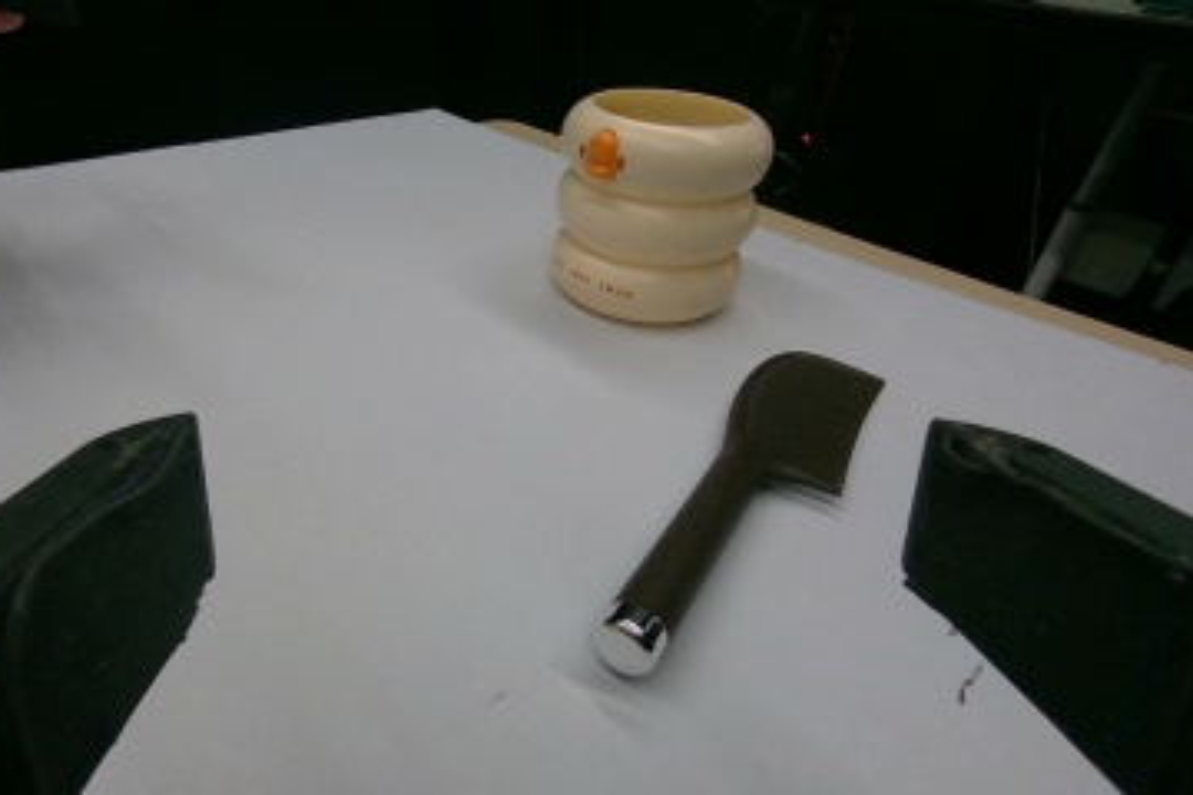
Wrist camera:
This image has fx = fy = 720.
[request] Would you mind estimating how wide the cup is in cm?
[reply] About 9.7 centimeters, judging by the image.
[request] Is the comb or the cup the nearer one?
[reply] The comb is in front.
